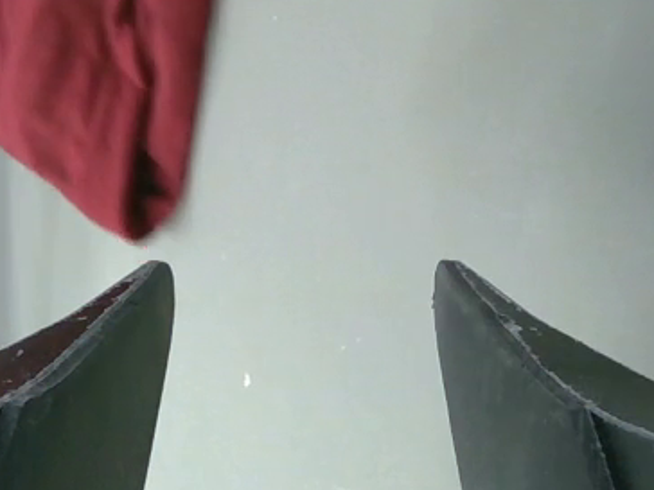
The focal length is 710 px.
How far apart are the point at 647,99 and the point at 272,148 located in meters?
0.15

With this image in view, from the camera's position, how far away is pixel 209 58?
0.31 metres

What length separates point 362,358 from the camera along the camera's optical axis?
26.7 cm

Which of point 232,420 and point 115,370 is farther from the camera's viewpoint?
point 232,420

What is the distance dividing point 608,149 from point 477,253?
54 millimetres

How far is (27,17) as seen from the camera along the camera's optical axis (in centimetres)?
33.7

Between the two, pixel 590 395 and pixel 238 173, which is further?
pixel 238 173

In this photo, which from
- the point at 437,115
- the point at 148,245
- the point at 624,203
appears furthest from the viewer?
the point at 148,245

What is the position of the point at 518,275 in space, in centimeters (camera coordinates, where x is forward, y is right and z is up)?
(20.5, 5.5, -0.9)

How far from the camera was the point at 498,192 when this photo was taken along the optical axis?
20.4cm

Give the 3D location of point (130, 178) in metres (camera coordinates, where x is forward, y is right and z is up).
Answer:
(0.349, -0.098, 0.033)

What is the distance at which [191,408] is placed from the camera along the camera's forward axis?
15.16 inches

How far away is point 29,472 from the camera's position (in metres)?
0.08

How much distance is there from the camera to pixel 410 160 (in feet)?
0.75

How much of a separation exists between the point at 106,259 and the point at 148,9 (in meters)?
0.19

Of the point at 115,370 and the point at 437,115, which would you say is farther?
the point at 437,115

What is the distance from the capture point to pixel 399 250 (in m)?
0.24

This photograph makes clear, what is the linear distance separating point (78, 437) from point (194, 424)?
30.7cm

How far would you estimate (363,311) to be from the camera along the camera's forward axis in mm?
261

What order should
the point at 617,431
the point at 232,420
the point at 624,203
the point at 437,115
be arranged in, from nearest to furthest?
the point at 617,431 → the point at 624,203 → the point at 437,115 → the point at 232,420

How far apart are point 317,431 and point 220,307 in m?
0.08

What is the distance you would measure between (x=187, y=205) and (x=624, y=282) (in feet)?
0.73

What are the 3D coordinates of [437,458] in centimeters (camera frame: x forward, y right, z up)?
(24.6, 3.7, -7.2)
